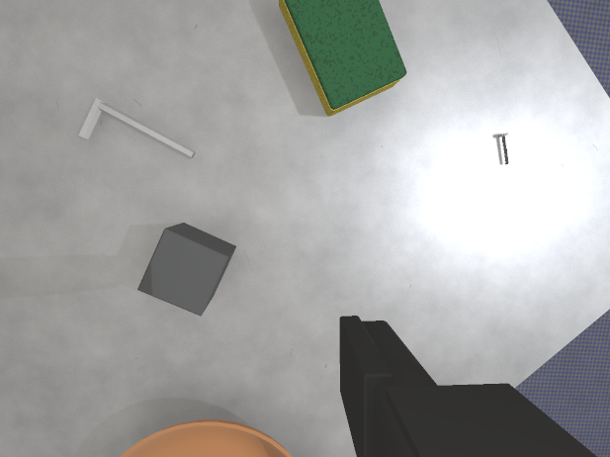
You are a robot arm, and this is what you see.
Determine whether the hex key seen at (132,124) is positioned at a distance of less than 10 cm from the camera.
no

Out of the bolt seen at (504,146) and the cube seen at (187,267), which one is the farther away?
bolt

How far off is the sponge seen at (343,45) from whoever took this picture? In cm, please. No need to be exact.
22

Looking at this photo, what's the depth of the point at (247,60)? In cm, please. No need to be exact.
24

Tell me how far into the scene the point at (327,394) sits, measured from the camera. In cm, please. No need to be exact.
28

If I'm looking through this camera, how far away is the point at (265,155)? In cm, please. No need to be exact.
25

Determine whether the point at (191,398) or the point at (357,82) is closer to the camera.
point at (357,82)

